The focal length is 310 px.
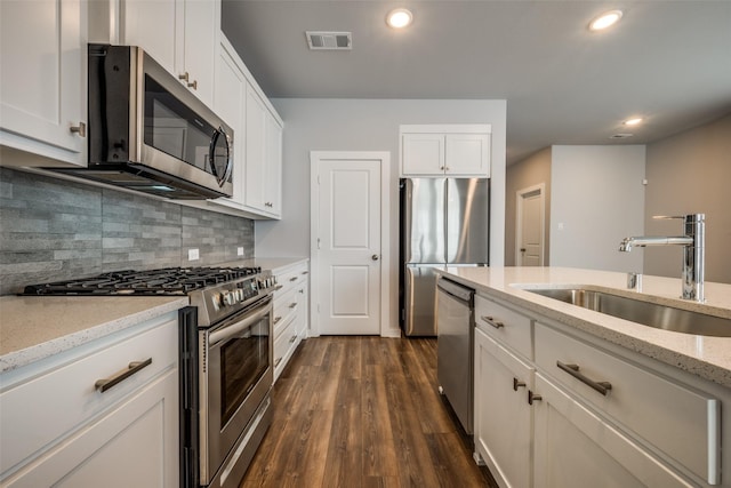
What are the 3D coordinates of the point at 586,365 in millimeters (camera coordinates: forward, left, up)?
(795, -563, -308)

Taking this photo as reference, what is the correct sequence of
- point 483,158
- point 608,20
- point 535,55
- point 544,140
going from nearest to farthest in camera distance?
point 608,20, point 535,55, point 483,158, point 544,140

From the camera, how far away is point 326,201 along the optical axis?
350 cm

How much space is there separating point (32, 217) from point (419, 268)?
9.40ft

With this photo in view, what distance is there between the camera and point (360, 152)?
3504 millimetres

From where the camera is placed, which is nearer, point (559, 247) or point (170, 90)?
point (170, 90)

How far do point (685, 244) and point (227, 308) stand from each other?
1.63 meters

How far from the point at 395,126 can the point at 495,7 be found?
1521 mm

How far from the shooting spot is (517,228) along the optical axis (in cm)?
655

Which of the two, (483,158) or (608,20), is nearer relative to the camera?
(608,20)

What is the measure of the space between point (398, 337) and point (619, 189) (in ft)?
15.7

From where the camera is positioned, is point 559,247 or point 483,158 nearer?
point 483,158

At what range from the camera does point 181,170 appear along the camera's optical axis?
50.4 inches

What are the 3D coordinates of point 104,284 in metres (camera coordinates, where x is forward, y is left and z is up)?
(1.14, 0.96, -0.15)

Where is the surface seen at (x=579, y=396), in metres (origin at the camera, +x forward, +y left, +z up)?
(0.82, -0.56, -0.40)

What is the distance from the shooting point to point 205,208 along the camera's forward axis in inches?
89.7

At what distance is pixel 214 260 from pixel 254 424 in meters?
1.41

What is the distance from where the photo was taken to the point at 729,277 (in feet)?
12.6

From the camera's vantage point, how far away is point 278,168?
3.32 meters

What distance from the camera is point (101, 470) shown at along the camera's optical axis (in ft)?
2.36

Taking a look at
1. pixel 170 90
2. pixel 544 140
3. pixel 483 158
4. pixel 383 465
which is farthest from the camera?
pixel 544 140

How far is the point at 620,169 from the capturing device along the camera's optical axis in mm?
5293

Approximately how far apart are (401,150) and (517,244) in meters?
4.26
